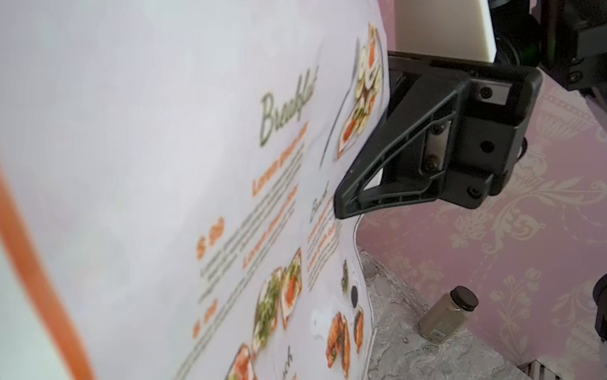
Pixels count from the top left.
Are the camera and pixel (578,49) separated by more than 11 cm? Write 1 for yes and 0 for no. 1
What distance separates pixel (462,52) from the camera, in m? Estimated at 0.233 m.
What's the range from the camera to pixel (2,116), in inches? About 1.4 in from the camera.
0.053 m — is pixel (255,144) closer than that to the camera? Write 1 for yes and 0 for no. 0
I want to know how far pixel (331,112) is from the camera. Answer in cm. Depth: 13.2 cm.
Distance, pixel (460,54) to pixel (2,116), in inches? Around 9.2 in.
